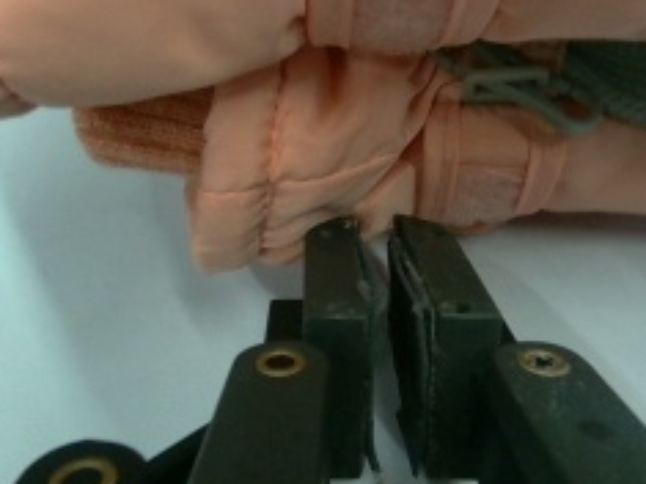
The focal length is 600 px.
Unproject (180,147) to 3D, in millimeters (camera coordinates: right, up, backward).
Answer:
(-22, 15, -91)

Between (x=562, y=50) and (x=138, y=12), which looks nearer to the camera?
(x=138, y=12)

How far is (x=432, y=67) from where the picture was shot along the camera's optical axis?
91 mm

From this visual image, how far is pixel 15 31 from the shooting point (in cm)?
6.8

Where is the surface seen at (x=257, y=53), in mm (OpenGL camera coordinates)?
(-10, 29, -93)

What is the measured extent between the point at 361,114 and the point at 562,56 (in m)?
0.036

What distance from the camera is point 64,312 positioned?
0.434 ft

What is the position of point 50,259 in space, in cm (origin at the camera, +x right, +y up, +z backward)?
(-6.4, -0.4, -13.9)

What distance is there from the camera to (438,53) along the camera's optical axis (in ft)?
0.297

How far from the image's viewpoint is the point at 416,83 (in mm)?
91

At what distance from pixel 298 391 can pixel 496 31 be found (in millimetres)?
65

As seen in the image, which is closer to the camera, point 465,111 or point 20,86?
point 20,86

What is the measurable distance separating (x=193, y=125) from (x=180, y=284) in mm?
53

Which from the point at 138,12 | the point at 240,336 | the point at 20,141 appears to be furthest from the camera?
the point at 20,141

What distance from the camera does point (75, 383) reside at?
0.124 meters

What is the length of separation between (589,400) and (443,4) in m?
0.058

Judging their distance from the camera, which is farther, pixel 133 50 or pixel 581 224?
pixel 581 224

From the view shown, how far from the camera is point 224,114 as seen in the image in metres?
0.086

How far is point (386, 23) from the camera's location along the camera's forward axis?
0.293ft

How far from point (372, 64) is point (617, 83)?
0.042 metres

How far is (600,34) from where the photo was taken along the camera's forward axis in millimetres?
95

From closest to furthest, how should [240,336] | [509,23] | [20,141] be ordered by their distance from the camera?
[509,23] → [240,336] → [20,141]
